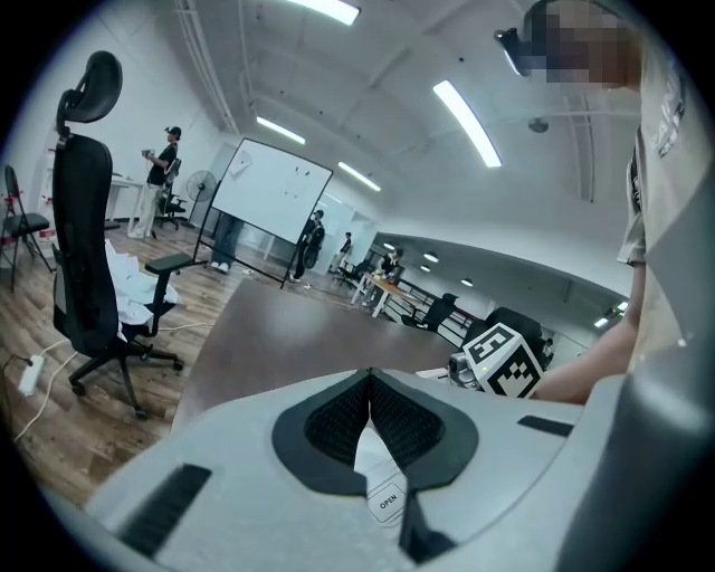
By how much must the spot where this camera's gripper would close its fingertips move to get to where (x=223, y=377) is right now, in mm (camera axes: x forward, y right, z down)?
(78, -210, 79)

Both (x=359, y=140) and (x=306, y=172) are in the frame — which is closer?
(x=306, y=172)

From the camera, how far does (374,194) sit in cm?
488.7

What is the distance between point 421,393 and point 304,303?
578mm

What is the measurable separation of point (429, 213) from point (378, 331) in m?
4.023

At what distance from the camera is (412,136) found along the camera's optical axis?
2.681m

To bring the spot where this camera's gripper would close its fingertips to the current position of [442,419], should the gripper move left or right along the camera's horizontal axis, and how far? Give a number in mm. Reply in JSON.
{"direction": "right", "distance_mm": 26}

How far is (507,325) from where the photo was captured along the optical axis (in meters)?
0.823

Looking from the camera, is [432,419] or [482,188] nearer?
[432,419]

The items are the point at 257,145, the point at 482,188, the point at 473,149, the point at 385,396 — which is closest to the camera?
the point at 385,396

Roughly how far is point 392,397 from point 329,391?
1.38 inches

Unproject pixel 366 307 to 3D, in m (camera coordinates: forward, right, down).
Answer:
(3.786, 0.083, 0.490)

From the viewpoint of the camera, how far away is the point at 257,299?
446mm

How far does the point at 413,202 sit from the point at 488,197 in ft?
7.012

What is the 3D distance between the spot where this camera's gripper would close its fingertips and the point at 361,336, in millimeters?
463

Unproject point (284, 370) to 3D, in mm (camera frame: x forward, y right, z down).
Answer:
(271, -142, 152)

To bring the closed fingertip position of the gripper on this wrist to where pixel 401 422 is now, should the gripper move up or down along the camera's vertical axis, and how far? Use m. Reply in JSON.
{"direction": "down", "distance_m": 0.018}

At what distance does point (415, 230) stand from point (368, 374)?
445.4 centimetres

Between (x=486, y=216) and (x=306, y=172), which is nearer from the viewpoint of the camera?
(x=306, y=172)

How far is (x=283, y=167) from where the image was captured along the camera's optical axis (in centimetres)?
148.5

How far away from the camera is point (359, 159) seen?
4077 mm

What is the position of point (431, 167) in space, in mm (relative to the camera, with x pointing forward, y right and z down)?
(3271, 1572, -2746)

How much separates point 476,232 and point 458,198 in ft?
3.437

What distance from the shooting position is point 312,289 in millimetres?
3257

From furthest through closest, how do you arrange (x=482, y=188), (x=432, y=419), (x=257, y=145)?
(x=482, y=188)
(x=257, y=145)
(x=432, y=419)

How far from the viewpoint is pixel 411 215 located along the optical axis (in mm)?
4345

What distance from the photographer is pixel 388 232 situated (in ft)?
16.520
